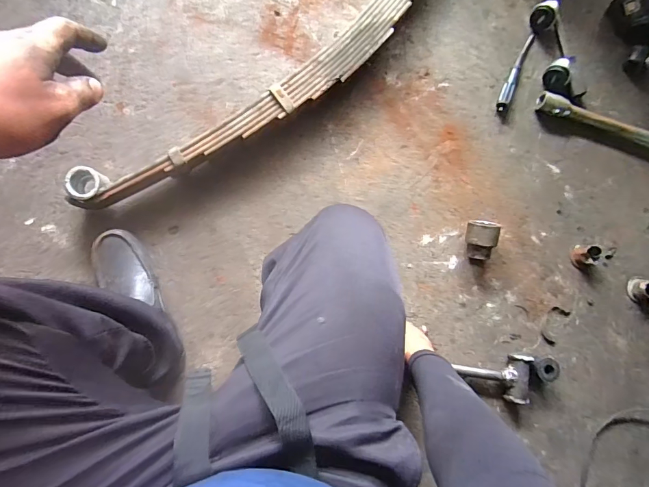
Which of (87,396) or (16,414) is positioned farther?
(87,396)

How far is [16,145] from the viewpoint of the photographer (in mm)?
265

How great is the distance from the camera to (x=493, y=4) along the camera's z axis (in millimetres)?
896

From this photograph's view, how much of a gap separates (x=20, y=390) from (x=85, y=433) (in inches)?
2.71

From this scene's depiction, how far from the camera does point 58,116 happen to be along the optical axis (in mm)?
278

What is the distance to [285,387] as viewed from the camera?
0.416 metres

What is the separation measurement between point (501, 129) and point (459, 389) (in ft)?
2.068

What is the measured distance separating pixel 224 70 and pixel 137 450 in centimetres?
71.2

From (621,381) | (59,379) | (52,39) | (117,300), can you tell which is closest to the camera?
(52,39)

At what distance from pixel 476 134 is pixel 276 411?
0.720 meters

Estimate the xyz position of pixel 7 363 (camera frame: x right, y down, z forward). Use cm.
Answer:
(-26.0, 9.8, 31.3)

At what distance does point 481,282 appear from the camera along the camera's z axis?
0.851m

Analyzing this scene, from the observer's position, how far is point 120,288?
2.262 ft

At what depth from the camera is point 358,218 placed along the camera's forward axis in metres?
0.558

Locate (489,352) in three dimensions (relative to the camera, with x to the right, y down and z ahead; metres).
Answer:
(0.356, 0.235, 0.852)

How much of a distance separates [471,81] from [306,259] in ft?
1.999

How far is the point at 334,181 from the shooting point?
81.6cm

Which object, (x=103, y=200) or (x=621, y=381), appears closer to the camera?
(x=103, y=200)

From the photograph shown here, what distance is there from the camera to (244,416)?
40.0 centimetres

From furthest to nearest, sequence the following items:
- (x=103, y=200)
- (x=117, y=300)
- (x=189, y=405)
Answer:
(x=103, y=200) > (x=117, y=300) > (x=189, y=405)

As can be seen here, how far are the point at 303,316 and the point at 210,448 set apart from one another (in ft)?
0.557

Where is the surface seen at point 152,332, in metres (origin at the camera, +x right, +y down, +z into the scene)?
(-0.270, 0.139, 0.605)

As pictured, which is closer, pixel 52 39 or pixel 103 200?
pixel 52 39
